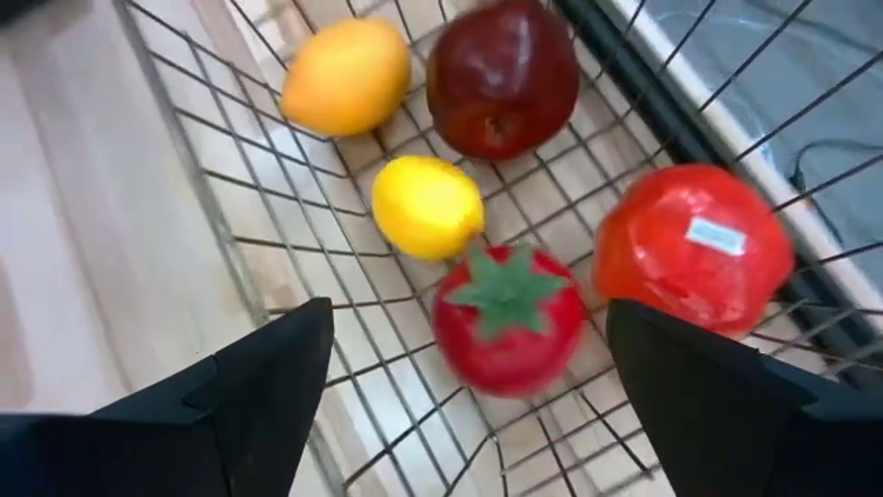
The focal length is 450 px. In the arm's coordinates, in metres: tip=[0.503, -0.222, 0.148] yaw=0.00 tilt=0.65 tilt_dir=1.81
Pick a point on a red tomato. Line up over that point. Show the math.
Red tomato: pixel (509, 320)
Going straight down, the gripper lands at: (500, 342)
Error right in the picture ≈ 0.004 m
Error up in the picture ≈ 0.009 m
Picture right, in the arm's axes = (cos(yaw), sin(yaw)) = (cos(0.00), sin(0.00)) = (1.000, 0.000)
Picture up, in the arm's axes = (-sin(yaw), cos(yaw)) = (0.000, 1.000)
Move = error right × picture right + error up × picture up = 0.004 × (1.000, 0.000) + 0.009 × (0.000, 1.000) = (0.004, 0.009) m
Goal = tip + move = (0.503, -0.222) + (0.004, 0.009) = (0.507, -0.213) m
Length of the move = √(0.004² + 0.009²) = 0.010 m
Already lined up (within 0.02 m)? 0.010 < 0.02, so yes
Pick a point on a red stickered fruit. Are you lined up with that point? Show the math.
Red stickered fruit: pixel (696, 249)
Going straight down, the gripper lands at: (500, 342)
Error right in the picture ≈ 0.079 m
Error up in the picture ≈ 0.036 m
Picture right, in the arm's axes = (cos(yaw), sin(yaw)) = (cos(0.00), sin(0.00)) = (1.000, 0.000)
Picture up, in the arm's axes = (-sin(yaw), cos(yaw)) = (0.000, 1.000)
Move = error right × picture right + error up × picture up = 0.079 × (1.000, 0.000) + 0.036 × (0.000, 1.000) = (0.079, 0.036) m
Goal = tip + move = (0.503, -0.222) + (0.079, 0.036) = (0.582, -0.186) m
Length of the move = √(0.079² + 0.036²) = 0.087 m
Lined up (within 0.02 m)? 0.087 ≥ 0.02, so no
